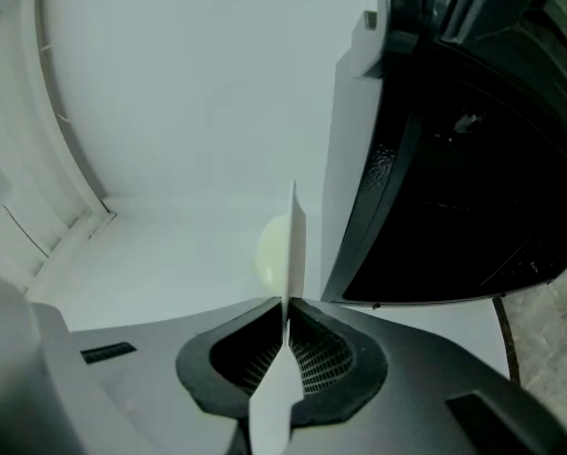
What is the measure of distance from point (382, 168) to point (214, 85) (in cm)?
60.7

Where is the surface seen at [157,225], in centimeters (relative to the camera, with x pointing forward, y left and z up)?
(89.9, 78.5, 0.6)

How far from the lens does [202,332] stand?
0.07 m

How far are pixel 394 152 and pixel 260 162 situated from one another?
1.906 ft

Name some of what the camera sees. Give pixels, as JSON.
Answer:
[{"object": "fridge", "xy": [460, 194]}, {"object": "plate", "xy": [291, 238]}]

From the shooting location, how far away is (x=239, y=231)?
83.5 centimetres

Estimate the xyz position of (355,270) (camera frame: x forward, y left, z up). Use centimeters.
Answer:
(20.0, -9.1, -5.6)

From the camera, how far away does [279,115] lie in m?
0.47

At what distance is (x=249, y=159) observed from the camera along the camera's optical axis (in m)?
0.62

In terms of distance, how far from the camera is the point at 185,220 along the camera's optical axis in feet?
2.94

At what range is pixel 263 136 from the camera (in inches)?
21.18

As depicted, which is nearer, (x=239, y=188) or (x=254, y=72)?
(x=254, y=72)

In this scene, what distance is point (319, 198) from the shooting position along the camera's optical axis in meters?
0.68

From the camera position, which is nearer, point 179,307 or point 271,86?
point 271,86

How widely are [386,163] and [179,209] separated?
40.74 inches

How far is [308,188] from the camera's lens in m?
0.66

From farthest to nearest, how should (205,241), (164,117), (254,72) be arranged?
(205,241) > (164,117) > (254,72)

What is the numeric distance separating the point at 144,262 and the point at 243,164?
72.7cm
